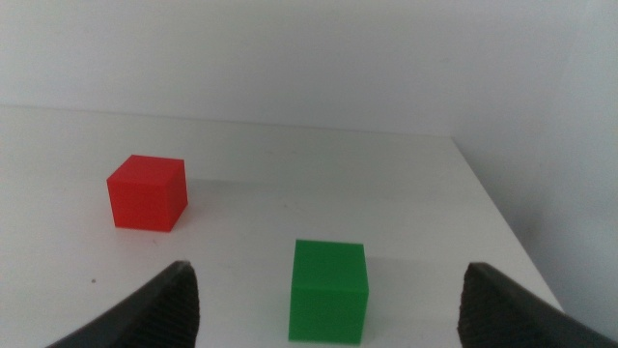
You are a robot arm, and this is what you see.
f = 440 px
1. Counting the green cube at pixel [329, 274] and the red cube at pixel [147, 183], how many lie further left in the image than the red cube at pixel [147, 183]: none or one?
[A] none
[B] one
A
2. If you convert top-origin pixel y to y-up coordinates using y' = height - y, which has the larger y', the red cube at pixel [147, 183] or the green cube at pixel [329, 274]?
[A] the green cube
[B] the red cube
B
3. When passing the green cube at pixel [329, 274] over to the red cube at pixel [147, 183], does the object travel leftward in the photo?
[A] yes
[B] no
A
